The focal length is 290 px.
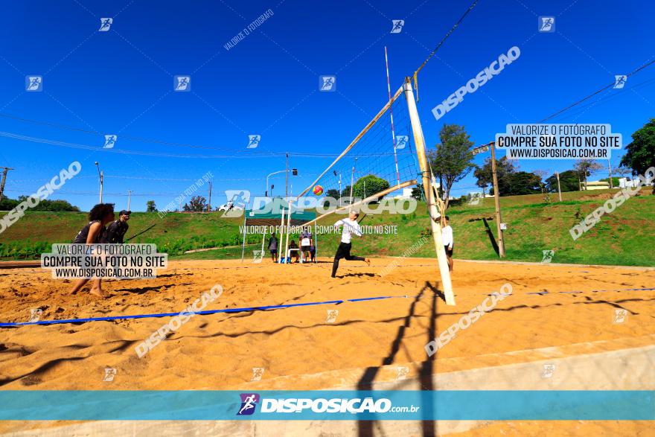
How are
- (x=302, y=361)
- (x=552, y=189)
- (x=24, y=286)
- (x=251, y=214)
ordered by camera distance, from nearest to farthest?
1. (x=302, y=361)
2. (x=24, y=286)
3. (x=251, y=214)
4. (x=552, y=189)

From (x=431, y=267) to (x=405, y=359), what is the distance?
796 cm

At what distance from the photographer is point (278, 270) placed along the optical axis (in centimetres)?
934

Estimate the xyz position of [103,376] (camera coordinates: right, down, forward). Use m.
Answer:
(-1.63, 1.15, 2.12)

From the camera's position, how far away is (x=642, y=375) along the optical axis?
2432 millimetres

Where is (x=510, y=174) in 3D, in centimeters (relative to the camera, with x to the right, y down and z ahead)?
(3485, -834, 5534)

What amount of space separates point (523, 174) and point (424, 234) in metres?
49.8

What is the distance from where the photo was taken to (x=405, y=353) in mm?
2646

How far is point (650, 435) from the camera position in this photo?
1916 millimetres

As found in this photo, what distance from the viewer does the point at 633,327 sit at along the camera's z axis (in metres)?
3.31

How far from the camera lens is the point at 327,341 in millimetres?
2936

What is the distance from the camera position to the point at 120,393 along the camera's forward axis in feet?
5.84

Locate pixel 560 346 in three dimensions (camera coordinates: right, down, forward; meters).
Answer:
(1.96, 1.08, 2.46)

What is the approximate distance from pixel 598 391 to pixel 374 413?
1.90 m

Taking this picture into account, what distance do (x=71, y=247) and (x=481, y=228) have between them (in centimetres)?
1811

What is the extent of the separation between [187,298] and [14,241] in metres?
32.2

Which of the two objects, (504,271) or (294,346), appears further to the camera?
(504,271)

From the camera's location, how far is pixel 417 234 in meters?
20.3

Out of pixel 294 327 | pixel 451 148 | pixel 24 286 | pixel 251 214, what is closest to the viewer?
pixel 294 327

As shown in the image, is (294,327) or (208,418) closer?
(208,418)

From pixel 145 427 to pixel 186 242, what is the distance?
26559 millimetres

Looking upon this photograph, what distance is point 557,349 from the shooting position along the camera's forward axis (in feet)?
7.88

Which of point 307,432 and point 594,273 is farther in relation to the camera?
point 594,273
